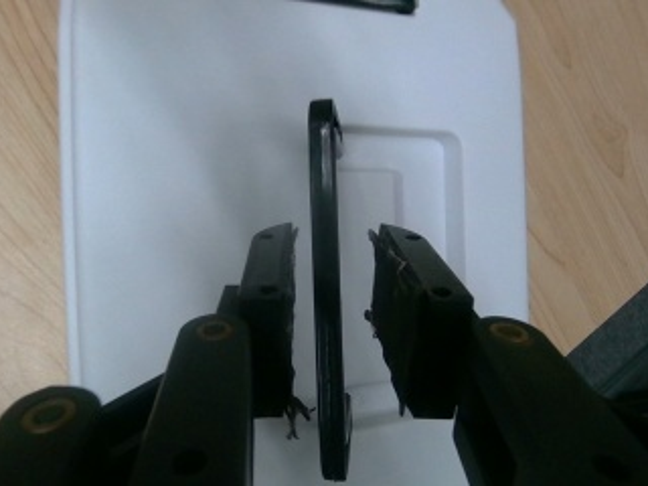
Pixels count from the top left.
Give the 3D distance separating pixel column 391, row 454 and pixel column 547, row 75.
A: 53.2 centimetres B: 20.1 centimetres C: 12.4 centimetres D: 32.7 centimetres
B
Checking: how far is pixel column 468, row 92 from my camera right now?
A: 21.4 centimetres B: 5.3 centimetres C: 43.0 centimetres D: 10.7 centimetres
A
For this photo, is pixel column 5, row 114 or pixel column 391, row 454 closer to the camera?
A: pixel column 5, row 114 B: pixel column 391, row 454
A
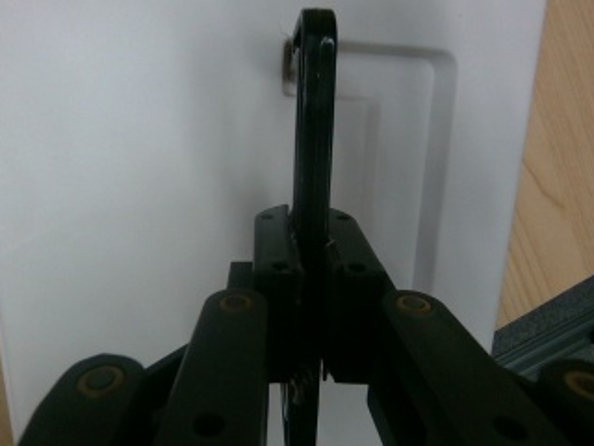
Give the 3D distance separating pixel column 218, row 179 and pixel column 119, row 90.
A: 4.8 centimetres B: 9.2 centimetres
A
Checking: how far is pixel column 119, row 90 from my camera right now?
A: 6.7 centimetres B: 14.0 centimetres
B
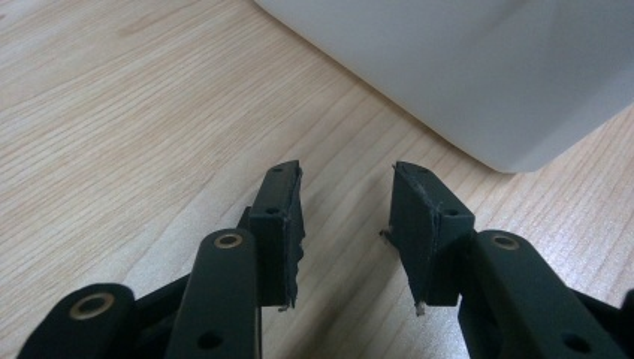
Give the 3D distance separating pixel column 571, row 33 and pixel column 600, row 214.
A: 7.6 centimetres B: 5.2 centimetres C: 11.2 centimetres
A
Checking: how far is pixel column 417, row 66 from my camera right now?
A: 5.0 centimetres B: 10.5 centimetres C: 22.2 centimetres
B
